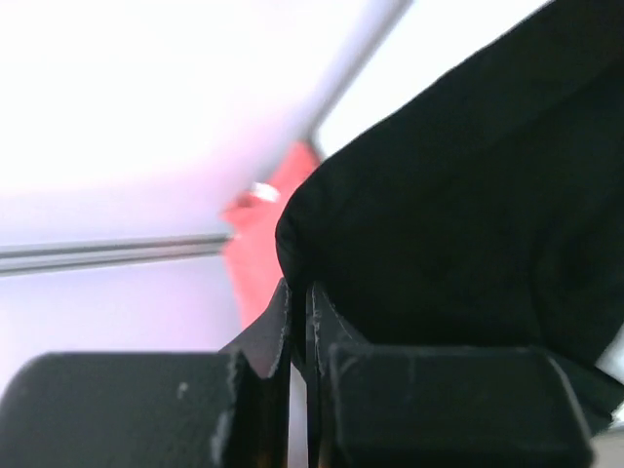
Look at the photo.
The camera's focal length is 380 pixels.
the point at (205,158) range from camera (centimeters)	50.3
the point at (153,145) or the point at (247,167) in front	point at (153,145)
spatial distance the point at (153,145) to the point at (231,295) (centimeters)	29.5
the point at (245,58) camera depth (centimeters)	39.7
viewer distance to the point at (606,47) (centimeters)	18.2
